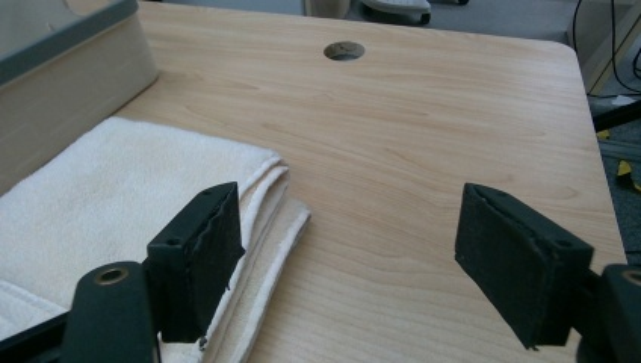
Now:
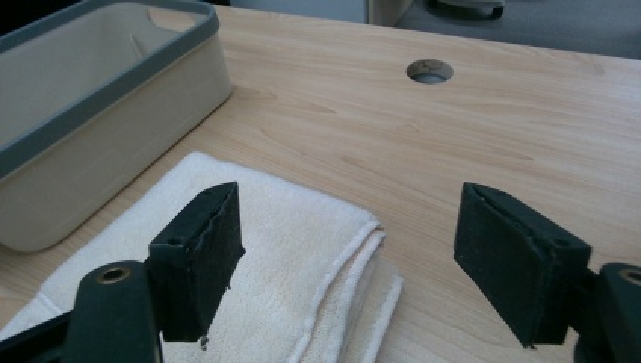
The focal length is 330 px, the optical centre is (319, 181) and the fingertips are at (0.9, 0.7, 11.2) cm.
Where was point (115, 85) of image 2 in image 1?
[23, 55]
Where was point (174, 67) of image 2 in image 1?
[91, 43]
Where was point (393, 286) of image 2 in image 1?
[300, 215]
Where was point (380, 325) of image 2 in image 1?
[284, 244]
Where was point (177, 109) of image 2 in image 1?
[98, 88]
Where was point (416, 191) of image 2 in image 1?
[328, 146]
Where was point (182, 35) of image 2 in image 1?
[97, 12]
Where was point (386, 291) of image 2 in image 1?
[292, 218]
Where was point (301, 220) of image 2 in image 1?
[212, 160]
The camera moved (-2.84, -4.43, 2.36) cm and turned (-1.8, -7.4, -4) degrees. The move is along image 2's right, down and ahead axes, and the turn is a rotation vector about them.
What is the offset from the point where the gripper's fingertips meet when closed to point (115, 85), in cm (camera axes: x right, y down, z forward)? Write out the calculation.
In image 1: (23, 55)
Lens distortion: small
Without the rotation = (23, 55) rotated by (1.8, 7.4, 4) degrees = (98, 38)
Disparity in y = 38 - 85 = -47 px
Pixels from centre = 38 - 181 = -143 px
Depth = (focal length · move down - pixels from centre · move ahead) / disparity = (330 · (-4.43) - (-143) · 2.36) / (-47) = (-1461.9 - (-337.48)) / (-47) = -1124.42 / (-47) = 23.9 cm
Right of the camera ≈ -15.0 cm
Down from the camera ≈ -7.0 cm
From the fingertips = (right, down, depth) - fingertips = (-15.0, -7.0, 23.9) - (0.9, 0.7, 11.2) = (-15.9, -7.7, 12.7) cm
Between the fingers? no
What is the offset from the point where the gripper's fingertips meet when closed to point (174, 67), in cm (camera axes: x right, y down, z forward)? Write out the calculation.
In image 1: (91, 43)
Lens distortion: small
Without the rotation = (91, 43) rotated by (1.8, 7.4, 4) degrees = (156, 28)
Disparity in y = 28 - 67 = -39 px
Pixels from centre = 28 - 181 = -153 px
Depth = (focal length · move down - pixels from centre · move ahead) / disparity = (330 · (-4.43) - (-153) · 2.36) / (-39) = (-1461.9 - (-361.08)) / (-39) = -1100.82 / (-39) = 28.2 cm
Right of the camera = (x - centre x) · depth / focal length = (174 - 319) · 28.2 / 330 = -12.4 cm
Down from the camera = (y - centre y) · depth / focal length = (67 - 181) · 28.2 / 330 = -9.7 cm
From the fingertips = (right, down, depth) - fingertips = (-12.4, -9.7, 28.2) - (0.9, 0.7, 11.2) = (-13.3, -10.4, 17.0) cm
Between the fingers? no
